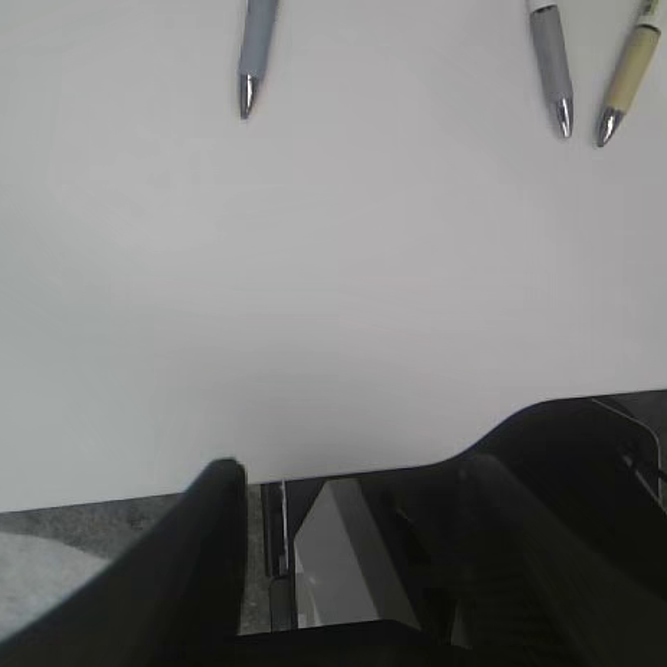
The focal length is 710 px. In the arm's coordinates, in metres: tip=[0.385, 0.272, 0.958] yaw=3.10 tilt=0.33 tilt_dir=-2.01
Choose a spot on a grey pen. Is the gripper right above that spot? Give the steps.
Grey pen: pixel (254, 54)
Going straight down, the gripper lands at: (288, 368)
Error right in the image ≈ -0.015 m
Error up in the image ≈ 0.130 m
Image right, in the arm's axes = (cos(yaw), sin(yaw)) = (cos(3.10), sin(3.10)) = (-0.999, 0.042)
Image up, in the arm's axes = (-sin(yaw), cos(yaw)) = (-0.042, -0.999)
Move = error right · image right + error up · image up = -0.015 · (-0.999, 0.042) + 0.130 · (-0.042, -0.999) = (0.010, -0.131) m
Goal = tip + move = (0.385, 0.272) + (0.010, -0.131) = (0.395, 0.141) m
Length of the move = √(0.010² + (-0.131)²) = 0.131 m
Lined up (within 0.02 m)? 0.131 ≥ 0.02, so no
